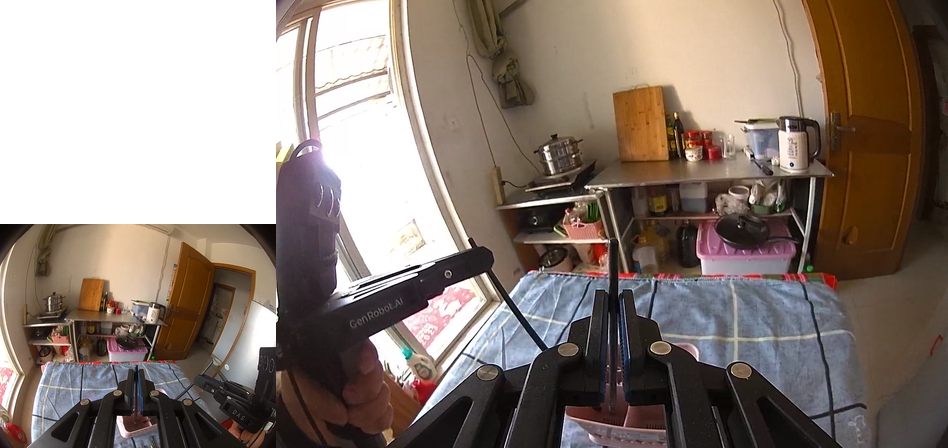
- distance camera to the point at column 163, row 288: 1489mm.
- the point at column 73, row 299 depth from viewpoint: 1201mm.
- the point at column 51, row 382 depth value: 344mm.
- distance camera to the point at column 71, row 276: 1016mm.
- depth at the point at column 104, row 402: 71mm.
